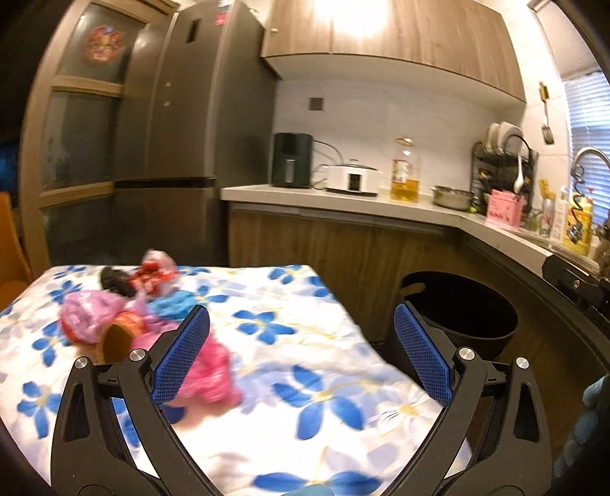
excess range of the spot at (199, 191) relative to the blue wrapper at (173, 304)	552 millimetres
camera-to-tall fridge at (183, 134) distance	779 millimetres
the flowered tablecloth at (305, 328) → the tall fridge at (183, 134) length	867 millimetres
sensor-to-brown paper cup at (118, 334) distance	163 millimetres
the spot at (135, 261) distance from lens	1033 millimetres
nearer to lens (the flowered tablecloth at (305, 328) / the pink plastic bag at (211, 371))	the pink plastic bag
